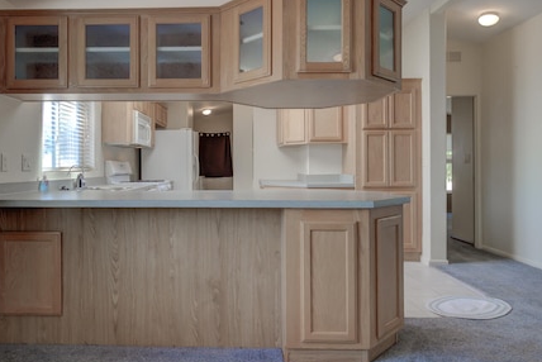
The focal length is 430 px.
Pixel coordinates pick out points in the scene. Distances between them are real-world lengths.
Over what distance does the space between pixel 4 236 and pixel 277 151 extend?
3.52 m

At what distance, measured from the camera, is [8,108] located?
8.71 ft

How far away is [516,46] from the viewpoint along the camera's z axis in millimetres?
5099

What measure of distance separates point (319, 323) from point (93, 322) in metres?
1.31

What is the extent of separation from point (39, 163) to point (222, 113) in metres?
6.29

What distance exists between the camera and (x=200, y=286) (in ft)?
8.19

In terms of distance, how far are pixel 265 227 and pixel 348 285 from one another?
1.79 feet

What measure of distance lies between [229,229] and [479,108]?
4.44 m

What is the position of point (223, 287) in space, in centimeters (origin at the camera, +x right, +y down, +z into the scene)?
(-29, 62, 251)

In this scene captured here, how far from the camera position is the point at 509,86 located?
5213 millimetres

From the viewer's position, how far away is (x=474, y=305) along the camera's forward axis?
347cm

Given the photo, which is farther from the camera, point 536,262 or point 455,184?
point 455,184

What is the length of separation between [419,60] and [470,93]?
4.01 ft

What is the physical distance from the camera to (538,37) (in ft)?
15.6

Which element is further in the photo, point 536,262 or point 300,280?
point 536,262

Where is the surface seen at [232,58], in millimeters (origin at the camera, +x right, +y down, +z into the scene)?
(-242, -750, 2579)

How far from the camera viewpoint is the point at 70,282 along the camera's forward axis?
8.01 feet

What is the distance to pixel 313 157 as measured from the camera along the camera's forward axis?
5.07m

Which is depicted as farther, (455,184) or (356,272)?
(455,184)

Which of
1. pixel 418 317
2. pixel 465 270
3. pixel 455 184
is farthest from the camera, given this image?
pixel 455 184

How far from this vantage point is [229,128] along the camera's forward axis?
919 centimetres

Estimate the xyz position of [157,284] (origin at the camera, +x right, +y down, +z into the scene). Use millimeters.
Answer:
(-673, 607, 2478)

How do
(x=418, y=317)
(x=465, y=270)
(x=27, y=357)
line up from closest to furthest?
1. (x=27, y=357)
2. (x=418, y=317)
3. (x=465, y=270)
